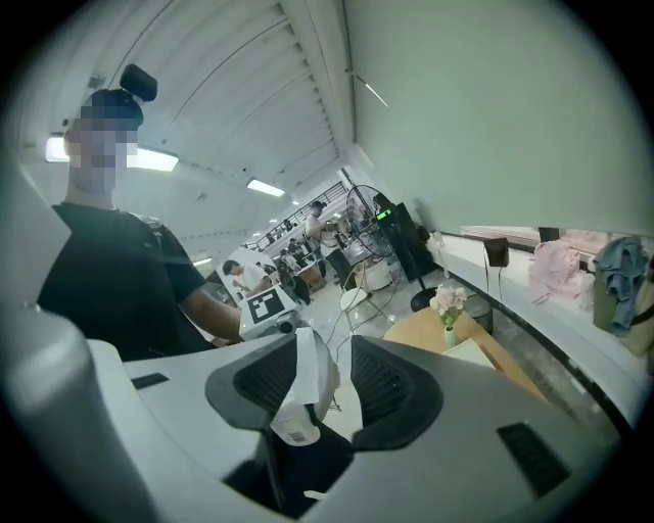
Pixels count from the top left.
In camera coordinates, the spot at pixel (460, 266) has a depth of 4 ft.
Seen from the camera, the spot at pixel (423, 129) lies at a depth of 3 ft.
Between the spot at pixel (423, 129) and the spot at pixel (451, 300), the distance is 5 ft.
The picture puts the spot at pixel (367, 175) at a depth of 9 ft.
